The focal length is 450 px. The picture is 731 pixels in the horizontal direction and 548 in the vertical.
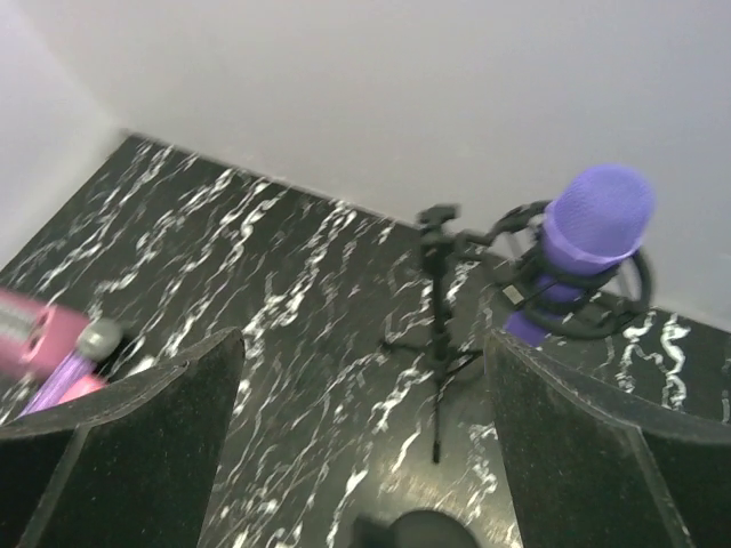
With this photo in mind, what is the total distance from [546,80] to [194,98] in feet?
1.738

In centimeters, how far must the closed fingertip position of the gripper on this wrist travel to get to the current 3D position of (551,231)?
14.5

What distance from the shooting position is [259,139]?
27.31 inches

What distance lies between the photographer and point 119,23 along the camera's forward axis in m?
0.626

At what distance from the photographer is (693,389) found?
494 millimetres

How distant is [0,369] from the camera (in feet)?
2.162

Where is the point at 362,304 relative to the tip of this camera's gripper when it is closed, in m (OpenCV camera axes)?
(-0.003, 0.016, 0.468)

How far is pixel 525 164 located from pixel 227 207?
487 millimetres

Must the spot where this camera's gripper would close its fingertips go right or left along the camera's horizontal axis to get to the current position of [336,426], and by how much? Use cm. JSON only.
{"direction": "left", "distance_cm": 3.4}

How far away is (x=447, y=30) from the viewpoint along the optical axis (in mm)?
397

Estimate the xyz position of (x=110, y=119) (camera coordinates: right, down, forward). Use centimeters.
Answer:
(-51.9, -32.3, 89.9)

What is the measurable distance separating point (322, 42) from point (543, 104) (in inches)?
9.44

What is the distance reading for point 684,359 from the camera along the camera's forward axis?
20.16 inches

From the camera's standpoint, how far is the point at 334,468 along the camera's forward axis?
1.697ft

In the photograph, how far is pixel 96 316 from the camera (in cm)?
68.3

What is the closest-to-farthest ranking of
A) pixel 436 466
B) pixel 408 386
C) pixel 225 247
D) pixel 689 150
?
pixel 689 150 < pixel 436 466 < pixel 408 386 < pixel 225 247

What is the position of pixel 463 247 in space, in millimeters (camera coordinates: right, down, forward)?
(60, -20, 279)

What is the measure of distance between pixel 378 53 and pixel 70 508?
1.555 ft

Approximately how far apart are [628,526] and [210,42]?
64.7 centimetres

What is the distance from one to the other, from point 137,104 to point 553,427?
0.902 metres

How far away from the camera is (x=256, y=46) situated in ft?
1.742

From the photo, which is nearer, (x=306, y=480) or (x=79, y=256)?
(x=306, y=480)

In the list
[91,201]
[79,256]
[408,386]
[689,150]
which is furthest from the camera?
[91,201]

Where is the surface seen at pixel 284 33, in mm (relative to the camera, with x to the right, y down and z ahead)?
(-90, -272, 494)

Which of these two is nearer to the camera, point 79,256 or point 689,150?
point 689,150

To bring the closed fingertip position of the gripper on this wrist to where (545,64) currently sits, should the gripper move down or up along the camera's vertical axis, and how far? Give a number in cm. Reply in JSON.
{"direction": "up", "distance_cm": 20.3}

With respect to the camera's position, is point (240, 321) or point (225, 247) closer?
point (240, 321)
